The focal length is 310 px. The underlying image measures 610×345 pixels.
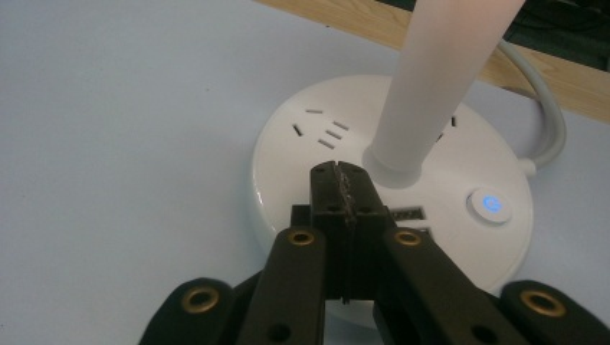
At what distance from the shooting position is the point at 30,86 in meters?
0.185

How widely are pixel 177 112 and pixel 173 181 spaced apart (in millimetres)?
47

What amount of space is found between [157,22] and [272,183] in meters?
0.183

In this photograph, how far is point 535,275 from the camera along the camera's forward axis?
139 mm

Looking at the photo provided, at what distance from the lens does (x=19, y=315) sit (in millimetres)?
118

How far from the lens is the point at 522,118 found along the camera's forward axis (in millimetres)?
195

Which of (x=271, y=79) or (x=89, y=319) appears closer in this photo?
(x=89, y=319)

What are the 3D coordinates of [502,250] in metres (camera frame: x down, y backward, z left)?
(0.029, -0.113, -0.072)

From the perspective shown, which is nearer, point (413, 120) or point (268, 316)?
point (268, 316)

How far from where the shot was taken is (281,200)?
0.393 feet

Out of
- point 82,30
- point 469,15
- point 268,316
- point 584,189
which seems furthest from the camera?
point 82,30

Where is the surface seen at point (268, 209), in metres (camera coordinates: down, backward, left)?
(0.014, -0.118, 0.014)

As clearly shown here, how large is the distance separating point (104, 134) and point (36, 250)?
0.065 m

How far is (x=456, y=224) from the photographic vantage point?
117 mm

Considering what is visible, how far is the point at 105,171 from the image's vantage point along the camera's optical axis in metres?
0.155

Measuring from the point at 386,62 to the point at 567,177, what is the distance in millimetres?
127

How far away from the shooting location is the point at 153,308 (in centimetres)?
12.2

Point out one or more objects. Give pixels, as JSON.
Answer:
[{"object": "cable", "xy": [547, 108]}]
